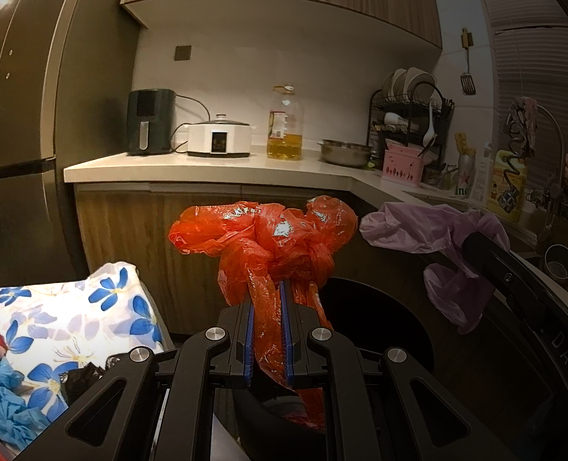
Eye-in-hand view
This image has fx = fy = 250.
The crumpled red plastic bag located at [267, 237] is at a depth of 0.123 metres.
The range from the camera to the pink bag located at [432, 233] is 0.116 metres.
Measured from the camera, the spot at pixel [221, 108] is 1.093 metres away.
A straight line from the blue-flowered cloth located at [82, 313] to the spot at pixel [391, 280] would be 0.630 metres long.
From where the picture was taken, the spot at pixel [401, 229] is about 0.128 metres away.
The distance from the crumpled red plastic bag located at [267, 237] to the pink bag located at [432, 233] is 0.090 metres.
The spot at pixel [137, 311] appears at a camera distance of 0.303 metres.
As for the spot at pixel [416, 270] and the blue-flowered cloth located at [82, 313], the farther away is the spot at pixel [416, 270].
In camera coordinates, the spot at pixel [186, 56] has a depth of 0.954 metres.
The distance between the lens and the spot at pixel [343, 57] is 1.076 metres.
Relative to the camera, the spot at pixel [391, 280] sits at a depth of 0.539 metres.
